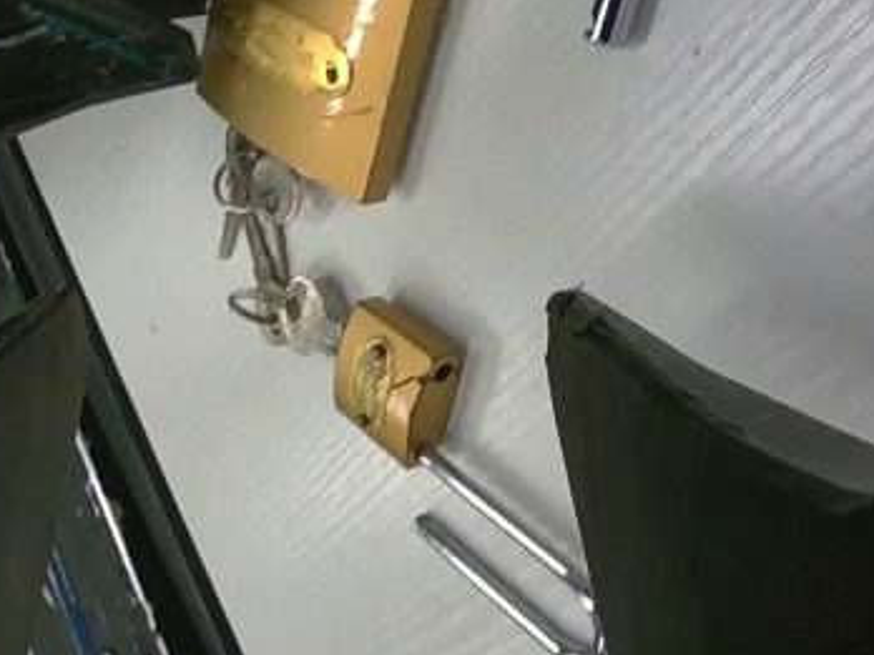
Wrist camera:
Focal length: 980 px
- the small padlock located at (395,377) distance from viewpoint: 21.2 centimetres
- the small padlock located at (395,377) offset from gripper (L/R): 1.7 centimetres to the right
